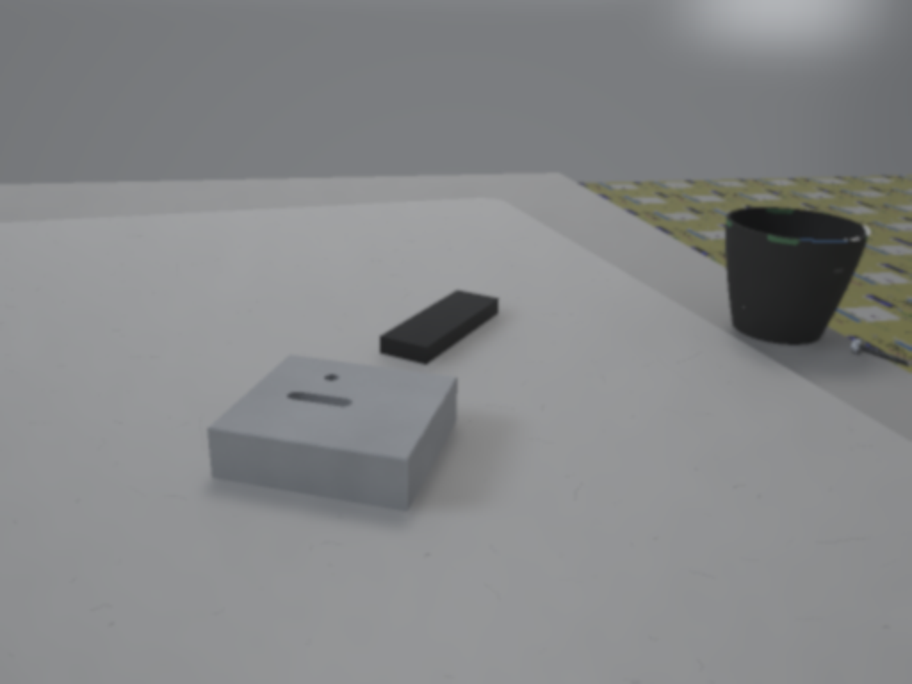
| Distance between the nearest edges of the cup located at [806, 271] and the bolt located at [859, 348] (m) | 0.013 meters |
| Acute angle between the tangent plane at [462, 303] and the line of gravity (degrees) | 90° |
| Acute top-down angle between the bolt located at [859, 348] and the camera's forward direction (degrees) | 39° |
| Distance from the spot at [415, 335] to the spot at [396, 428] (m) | 0.096 meters |
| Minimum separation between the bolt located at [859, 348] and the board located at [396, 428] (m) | 0.182 meters |
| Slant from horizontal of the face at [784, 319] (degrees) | 76° |
